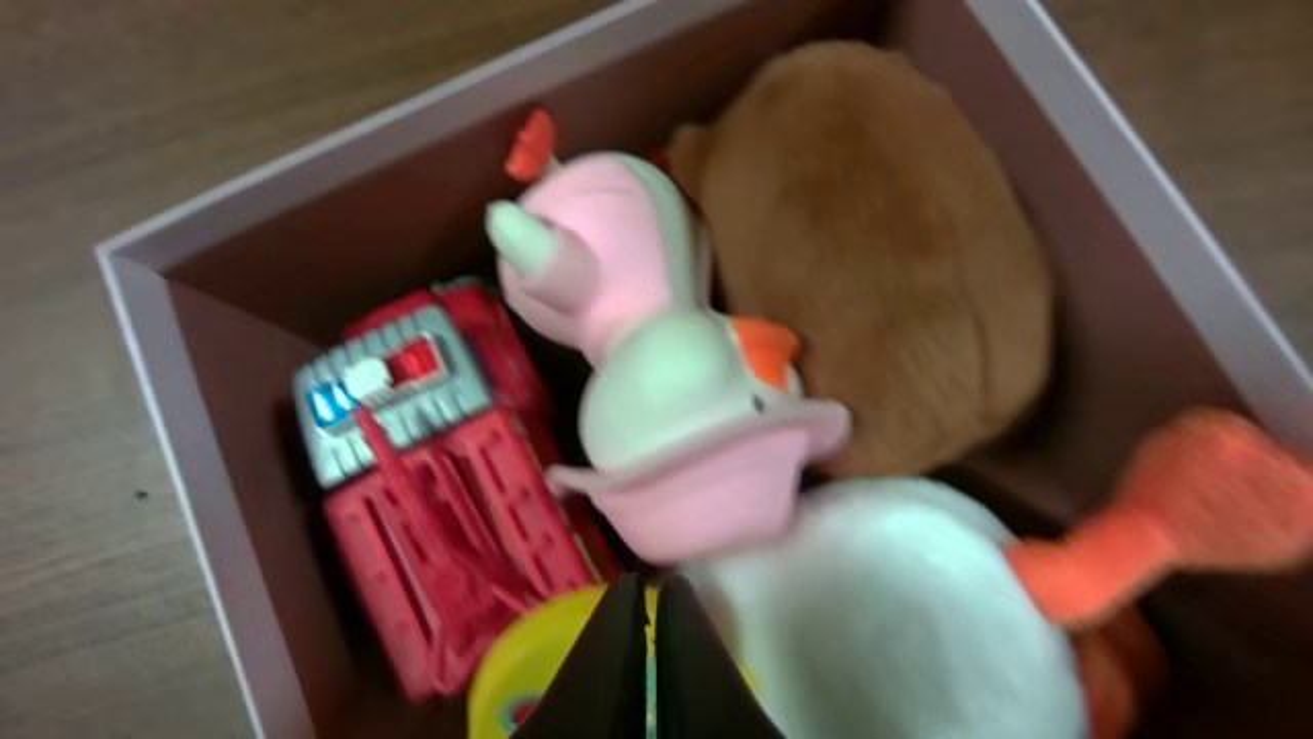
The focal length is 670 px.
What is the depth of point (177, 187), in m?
0.232
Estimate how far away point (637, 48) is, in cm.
15.3
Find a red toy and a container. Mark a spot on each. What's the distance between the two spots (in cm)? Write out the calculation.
Red toy: pixel (444, 522), depth ≈ 13.8 cm
Container: pixel (216, 401), depth ≈ 13.7 cm
Difference in the image plane ≈ 5.4 cm
Depth difference = 13.8 - 13.7 = 0.1 cm
Distance = sqrt(difference in the image plane^2 + depth difference^2) = sqrt(5.4^2 + 0.1^2) = 5.4 cm
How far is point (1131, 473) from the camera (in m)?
0.133
